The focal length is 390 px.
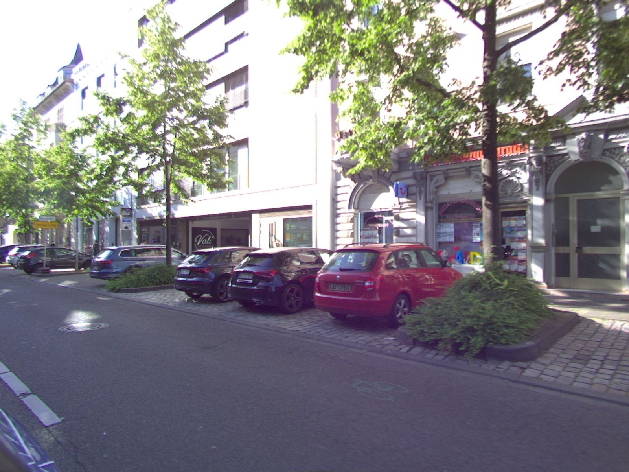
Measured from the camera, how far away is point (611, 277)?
982 cm

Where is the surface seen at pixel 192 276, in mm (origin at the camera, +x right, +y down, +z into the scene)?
(-3156, 1028, 10290)

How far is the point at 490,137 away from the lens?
6.60m

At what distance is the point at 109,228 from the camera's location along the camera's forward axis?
31646 millimetres

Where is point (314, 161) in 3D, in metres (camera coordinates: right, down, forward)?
(0.01, -3.01, 16.28)

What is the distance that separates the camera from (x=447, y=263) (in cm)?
838

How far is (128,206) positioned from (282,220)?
54.3 ft

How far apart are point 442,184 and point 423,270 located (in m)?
6.02

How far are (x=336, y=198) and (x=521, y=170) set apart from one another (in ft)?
22.3

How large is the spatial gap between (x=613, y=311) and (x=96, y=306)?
39.8ft

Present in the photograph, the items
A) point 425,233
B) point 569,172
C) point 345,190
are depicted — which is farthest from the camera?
point 345,190

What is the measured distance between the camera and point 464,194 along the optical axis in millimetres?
12611

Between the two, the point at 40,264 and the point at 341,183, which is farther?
the point at 40,264

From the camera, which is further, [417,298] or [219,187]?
[219,187]

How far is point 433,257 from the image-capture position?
26.6ft

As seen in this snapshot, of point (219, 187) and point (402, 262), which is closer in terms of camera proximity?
point (402, 262)

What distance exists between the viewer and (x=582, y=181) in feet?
33.7

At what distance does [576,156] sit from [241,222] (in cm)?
1947

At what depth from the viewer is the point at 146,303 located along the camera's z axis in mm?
10857

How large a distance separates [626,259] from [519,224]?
270cm

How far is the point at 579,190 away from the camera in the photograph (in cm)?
1030

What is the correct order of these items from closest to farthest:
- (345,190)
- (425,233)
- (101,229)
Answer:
(425,233) → (345,190) → (101,229)

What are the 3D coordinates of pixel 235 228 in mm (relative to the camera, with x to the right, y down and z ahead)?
(-5582, -528, 27954)
